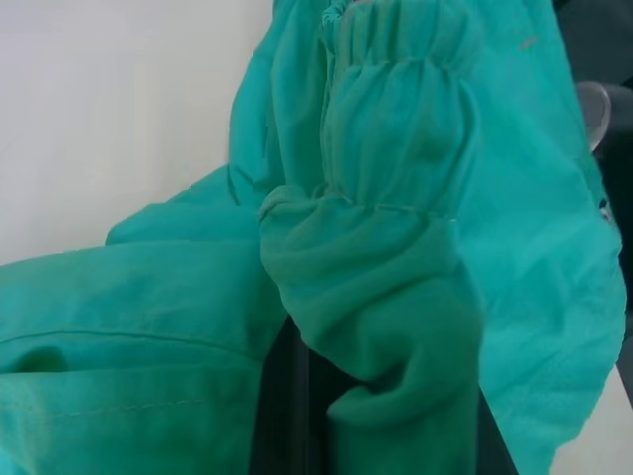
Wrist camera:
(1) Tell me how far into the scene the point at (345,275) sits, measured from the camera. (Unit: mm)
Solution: 66 mm
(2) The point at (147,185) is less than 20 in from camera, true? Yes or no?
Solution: yes
